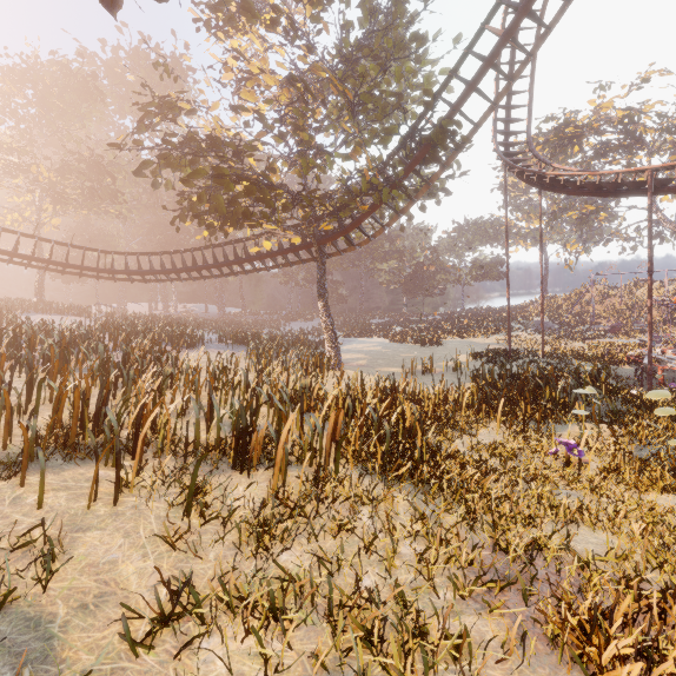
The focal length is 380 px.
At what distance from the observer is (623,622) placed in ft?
12.0

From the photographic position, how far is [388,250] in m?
72.9

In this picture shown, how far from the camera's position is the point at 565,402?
14.1 metres

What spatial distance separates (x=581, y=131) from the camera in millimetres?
42339

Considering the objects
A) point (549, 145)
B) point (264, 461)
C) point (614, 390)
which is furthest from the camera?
point (549, 145)

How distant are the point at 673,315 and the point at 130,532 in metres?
54.3

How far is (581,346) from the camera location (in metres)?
29.9

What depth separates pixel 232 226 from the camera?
655 inches

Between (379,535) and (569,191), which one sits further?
(569,191)

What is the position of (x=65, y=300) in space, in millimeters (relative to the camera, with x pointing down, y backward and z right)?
(-6919, -67720, -50432)

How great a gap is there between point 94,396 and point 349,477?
7.31 meters

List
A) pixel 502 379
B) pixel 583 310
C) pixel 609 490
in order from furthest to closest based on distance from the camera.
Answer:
pixel 583 310 → pixel 502 379 → pixel 609 490

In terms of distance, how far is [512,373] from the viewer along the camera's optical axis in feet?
61.6

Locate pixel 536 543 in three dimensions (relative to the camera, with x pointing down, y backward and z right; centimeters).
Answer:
(250, -477, 241)

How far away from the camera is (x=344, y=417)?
34.0ft

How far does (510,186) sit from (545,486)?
266 ft

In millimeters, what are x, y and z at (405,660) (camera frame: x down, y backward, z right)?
(2323, -2827, 482)

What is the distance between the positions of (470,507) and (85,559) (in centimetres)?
492

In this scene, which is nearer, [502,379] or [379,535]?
[379,535]

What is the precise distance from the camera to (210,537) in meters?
4.43

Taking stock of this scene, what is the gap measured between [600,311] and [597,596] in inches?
2225

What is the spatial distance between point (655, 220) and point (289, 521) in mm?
59729

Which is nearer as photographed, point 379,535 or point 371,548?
point 371,548
